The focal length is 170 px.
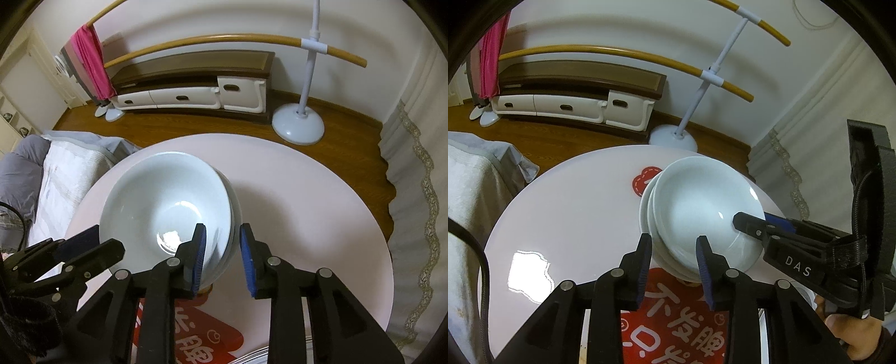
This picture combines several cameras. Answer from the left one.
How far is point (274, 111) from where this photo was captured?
105.2 cm

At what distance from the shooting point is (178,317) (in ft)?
0.505

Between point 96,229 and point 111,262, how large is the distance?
0.042 meters

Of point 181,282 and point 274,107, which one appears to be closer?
point 181,282

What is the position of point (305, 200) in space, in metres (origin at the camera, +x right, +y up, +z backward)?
(0.097, -0.019, -0.178)

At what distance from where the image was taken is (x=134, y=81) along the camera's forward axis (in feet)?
3.211

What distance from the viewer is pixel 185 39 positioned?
64.1cm

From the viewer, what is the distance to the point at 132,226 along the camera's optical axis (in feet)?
0.468

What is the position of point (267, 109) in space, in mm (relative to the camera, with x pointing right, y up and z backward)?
(303, 476, -991)

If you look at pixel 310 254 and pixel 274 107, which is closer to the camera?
pixel 310 254

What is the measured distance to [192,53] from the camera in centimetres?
94.7

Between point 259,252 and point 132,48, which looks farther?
point 132,48

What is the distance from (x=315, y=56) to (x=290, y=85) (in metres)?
0.473

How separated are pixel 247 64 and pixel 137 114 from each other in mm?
1067

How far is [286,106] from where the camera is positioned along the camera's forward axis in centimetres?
101.1

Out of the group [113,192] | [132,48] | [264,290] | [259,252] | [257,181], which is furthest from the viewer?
[132,48]

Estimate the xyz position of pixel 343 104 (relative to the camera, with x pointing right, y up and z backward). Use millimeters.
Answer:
(932, 595, -941)

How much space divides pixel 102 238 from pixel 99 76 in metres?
1.460

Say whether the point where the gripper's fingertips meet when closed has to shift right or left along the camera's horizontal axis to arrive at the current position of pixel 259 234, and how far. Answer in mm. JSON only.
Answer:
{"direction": "right", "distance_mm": 41}

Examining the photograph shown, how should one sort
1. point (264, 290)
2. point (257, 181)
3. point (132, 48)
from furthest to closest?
point (132, 48), point (257, 181), point (264, 290)

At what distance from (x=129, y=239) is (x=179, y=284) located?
9.6cm

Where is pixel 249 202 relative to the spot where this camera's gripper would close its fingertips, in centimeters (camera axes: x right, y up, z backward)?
(3.2, 1.6, -6.3)

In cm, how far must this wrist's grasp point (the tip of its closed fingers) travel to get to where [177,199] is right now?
5.3

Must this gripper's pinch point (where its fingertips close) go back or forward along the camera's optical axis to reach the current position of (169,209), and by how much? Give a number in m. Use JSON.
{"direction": "forward", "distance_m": 0.028}

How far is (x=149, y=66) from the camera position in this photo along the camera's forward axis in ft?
3.262

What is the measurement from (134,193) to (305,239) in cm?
17.9

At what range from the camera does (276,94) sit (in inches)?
43.53
